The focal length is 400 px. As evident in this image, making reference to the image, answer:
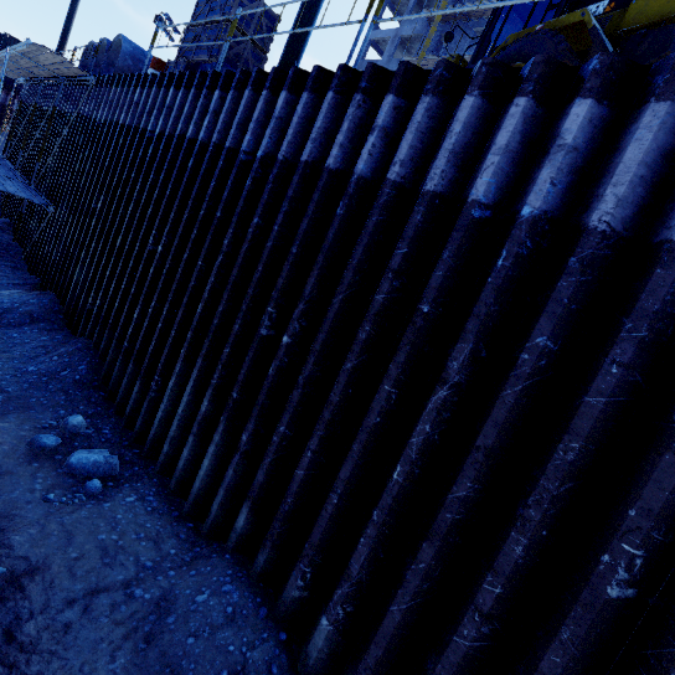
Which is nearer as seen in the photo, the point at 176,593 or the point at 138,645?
the point at 138,645

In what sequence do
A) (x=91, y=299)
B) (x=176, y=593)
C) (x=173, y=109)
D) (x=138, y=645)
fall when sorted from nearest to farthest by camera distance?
1. (x=138, y=645)
2. (x=176, y=593)
3. (x=173, y=109)
4. (x=91, y=299)

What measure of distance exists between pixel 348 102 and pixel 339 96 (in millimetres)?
129

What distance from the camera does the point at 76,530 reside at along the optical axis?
460 cm

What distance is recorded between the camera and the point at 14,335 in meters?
9.13

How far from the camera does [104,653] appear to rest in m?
3.51

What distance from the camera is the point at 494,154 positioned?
130 inches

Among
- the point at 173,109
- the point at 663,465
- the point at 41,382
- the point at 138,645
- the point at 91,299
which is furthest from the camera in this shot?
the point at 91,299

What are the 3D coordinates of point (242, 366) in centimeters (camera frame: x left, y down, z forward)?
(120, 37, 511)

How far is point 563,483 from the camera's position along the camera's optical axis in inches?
104

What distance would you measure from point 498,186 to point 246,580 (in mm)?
4640

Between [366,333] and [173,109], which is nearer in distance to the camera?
[366,333]

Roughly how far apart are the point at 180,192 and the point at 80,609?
604cm

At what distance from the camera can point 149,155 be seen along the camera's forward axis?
827cm

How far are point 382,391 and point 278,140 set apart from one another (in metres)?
3.96

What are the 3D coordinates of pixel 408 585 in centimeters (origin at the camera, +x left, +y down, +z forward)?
(-58, 200, 322)

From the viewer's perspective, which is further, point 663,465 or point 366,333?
point 366,333

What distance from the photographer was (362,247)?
4.09 meters

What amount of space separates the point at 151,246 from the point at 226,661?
258 inches

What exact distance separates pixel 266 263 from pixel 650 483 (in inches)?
173

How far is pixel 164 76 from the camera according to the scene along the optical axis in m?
8.64

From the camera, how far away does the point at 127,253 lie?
827 centimetres

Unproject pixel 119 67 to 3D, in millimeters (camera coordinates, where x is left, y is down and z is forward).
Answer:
(6879, -8570, 12763)
